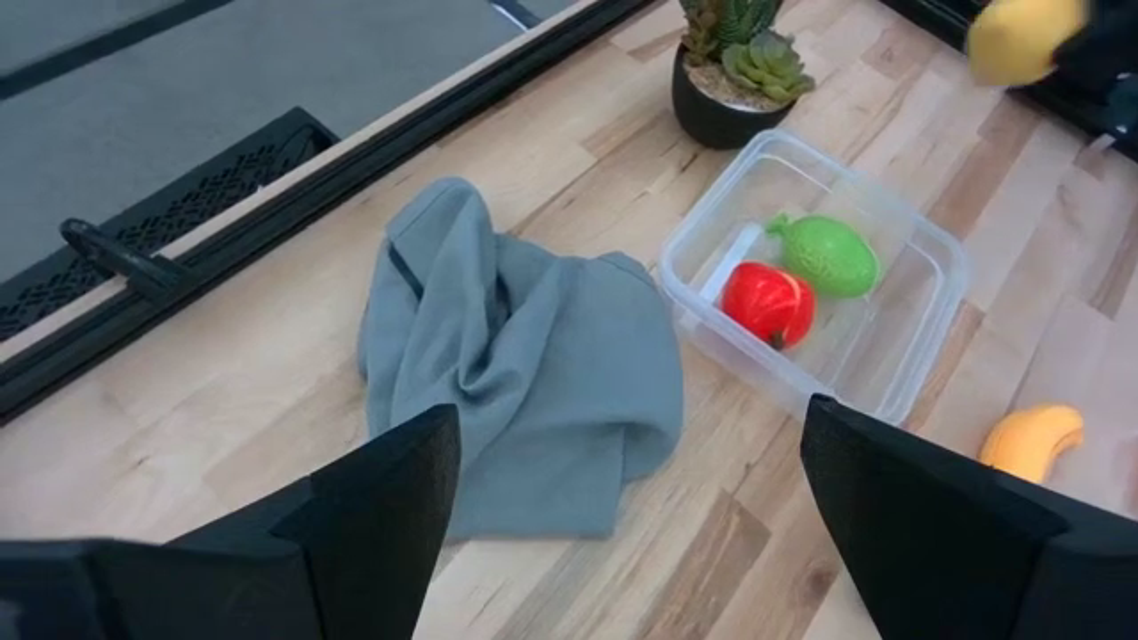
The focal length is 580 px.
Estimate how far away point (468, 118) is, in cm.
45.6
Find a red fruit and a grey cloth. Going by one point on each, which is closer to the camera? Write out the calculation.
Red fruit: pixel (769, 296), depth: about 35.9 cm
Grey cloth: pixel (523, 335), depth: about 30.4 cm
Comparison: 30.4 < 35.9
Closer to the camera: grey cloth
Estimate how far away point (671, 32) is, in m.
0.546
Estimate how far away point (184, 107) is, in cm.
144.6
